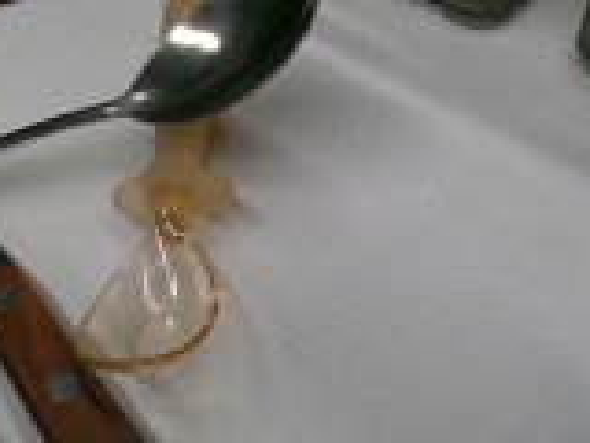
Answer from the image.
1. the spot at pixel (105, 411) vs the steel spoon located at (226, 46), which is further away
Format: JSON
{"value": "steel spoon located at (226, 46)"}
2. Along the viewing direction, how far away is the small amber plastic spoon located at (160, 286) (millimeters)? Format: JSON
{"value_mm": 164}
3. Tell me how far into the scene the spot at pixel (75, 345) sits, measured from the camera. Measure in millimeters. Format: JSON
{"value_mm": 151}
4. Identify the one closer to the camera: the spot at pixel (337, 326) or the spot at pixel (282, 160). Format: JSON
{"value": "spot at pixel (337, 326)"}
